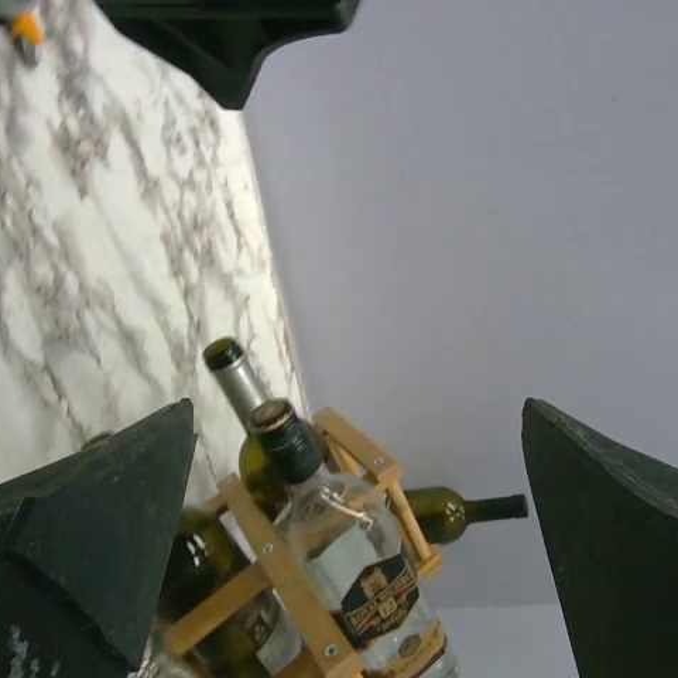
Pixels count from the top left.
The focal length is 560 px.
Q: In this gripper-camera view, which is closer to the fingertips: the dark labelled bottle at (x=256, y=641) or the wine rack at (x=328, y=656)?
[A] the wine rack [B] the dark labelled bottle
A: A
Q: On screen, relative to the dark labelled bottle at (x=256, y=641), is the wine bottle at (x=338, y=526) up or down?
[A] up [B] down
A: A
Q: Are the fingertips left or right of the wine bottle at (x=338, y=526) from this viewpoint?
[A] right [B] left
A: A
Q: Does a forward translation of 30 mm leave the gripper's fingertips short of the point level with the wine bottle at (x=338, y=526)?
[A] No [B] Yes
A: B
